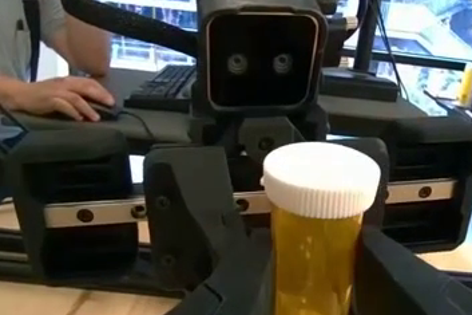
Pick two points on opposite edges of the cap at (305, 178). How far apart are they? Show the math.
True size ≈ 2.5 cm
Edge pixels: (264, 175), (379, 185)
Apparent size = √((379 − 264)² + (185 − 175)²) = 115 px
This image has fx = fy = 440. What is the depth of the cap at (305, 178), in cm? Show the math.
Distance from the camera = focal length × true size / apparent size = 440 × 2.5 / 115 = 9.6 cm
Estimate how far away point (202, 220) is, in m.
0.149
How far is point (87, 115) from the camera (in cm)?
78.9
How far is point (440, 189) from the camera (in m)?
0.198
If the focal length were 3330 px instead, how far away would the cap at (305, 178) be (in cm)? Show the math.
Distance from the camera = focal length × true size / apparent size = 3330 × 2.5 / 115 = 72.4 cm
